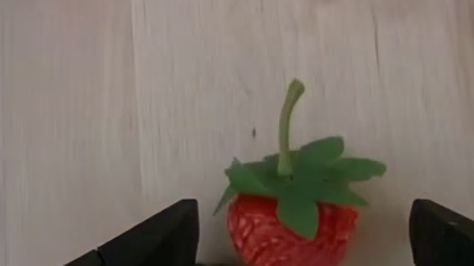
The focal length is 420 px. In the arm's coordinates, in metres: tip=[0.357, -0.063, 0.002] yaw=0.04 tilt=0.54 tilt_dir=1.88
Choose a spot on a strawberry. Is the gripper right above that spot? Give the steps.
Strawberry: at (291, 229)
Going straight down, the gripper lands at: (307, 221)
Gap right in the image: about -0.002 m
Gap up in the image: about -0.002 m
Image right, in the arm's axes = (cos(yaw), sin(yaw)) = (cos(0.04), sin(0.04)) = (0.999, 0.040)
Image up, in the arm's axes = (-sin(yaw), cos(yaw)) = (-0.040, 0.999)
Move = gap right * image right + gap up * image up = -0.002 * (0.999, 0.040) + (-0.002) * (-0.040, 0.999) = (-0.002, -0.002) m
New position = tip + move = (0.357, -0.063) + (-0.002, -0.002) = (0.355, -0.065) m
Length of the move = sqrt((-0.002)^2 + (-0.002)^2) = 0.003 m
Lined up (within 0.02 m)? 0.003 < 0.02, so yes
